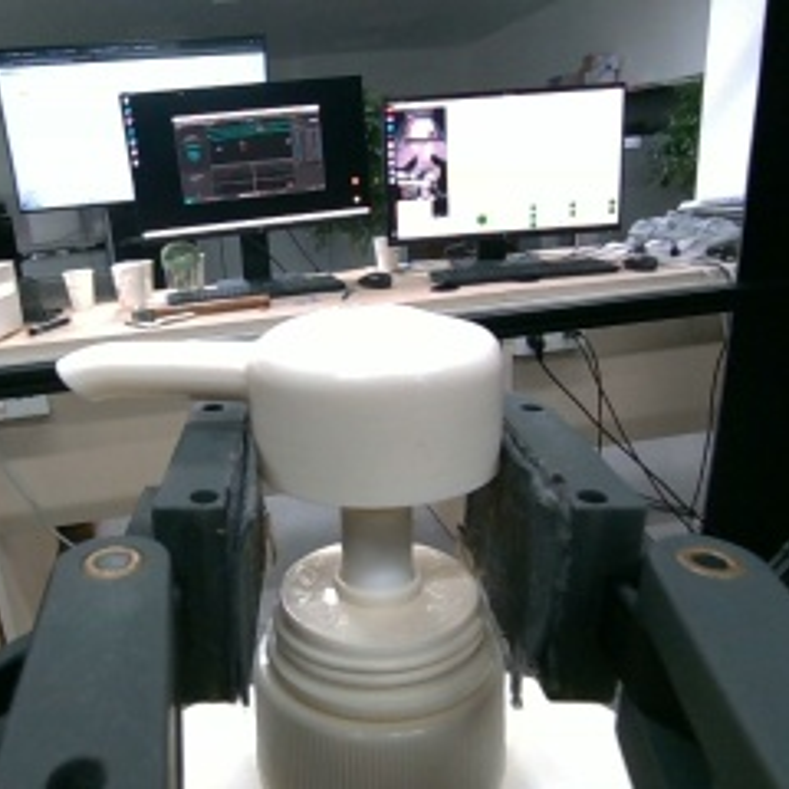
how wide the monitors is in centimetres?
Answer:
32 cm
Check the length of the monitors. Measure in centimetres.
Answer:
57 cm
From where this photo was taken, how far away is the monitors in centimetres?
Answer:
171 cm
